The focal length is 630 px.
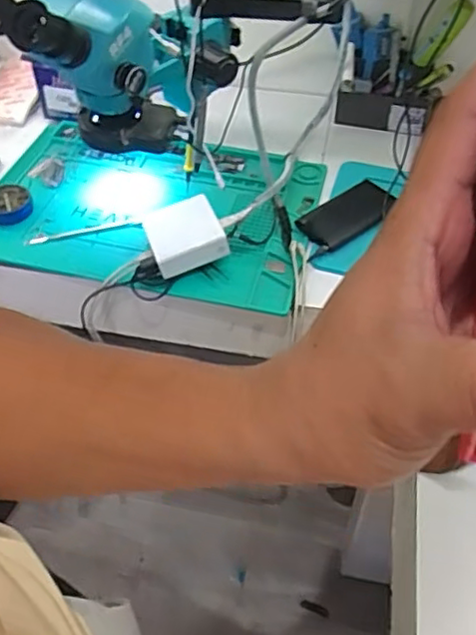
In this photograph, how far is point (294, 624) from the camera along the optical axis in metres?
1.249

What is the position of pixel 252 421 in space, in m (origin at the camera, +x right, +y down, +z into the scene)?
(0.005, 0.036, 0.229)

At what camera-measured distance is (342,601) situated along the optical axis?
1.256 metres

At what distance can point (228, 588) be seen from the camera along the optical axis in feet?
4.235

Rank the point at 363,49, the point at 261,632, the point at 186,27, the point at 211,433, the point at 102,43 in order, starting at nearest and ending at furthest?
the point at 211,433 < the point at 102,43 < the point at 186,27 < the point at 363,49 < the point at 261,632

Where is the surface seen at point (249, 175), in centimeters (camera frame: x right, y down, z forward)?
(1.7, -19.7, 85.2)

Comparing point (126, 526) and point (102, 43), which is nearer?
point (102, 43)

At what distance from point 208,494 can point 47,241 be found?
2.527ft

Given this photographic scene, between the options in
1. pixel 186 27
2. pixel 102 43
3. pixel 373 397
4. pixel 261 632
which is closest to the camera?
pixel 373 397

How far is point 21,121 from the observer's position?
944mm

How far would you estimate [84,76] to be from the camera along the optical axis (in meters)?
0.644

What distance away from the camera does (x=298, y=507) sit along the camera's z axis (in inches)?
53.03

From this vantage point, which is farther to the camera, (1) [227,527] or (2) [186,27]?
(1) [227,527]

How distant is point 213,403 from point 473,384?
0.386ft

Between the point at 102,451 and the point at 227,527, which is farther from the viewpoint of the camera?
the point at 227,527

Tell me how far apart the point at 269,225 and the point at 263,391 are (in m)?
0.630

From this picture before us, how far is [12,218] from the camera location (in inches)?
32.04

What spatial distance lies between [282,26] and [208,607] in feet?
3.481

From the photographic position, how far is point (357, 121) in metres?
0.947

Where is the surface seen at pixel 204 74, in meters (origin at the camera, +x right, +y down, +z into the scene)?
(-0.041, -0.291, 0.724)

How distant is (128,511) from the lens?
4.571 ft

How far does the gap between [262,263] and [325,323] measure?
56.8 cm

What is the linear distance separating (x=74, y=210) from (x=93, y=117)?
0.142 meters
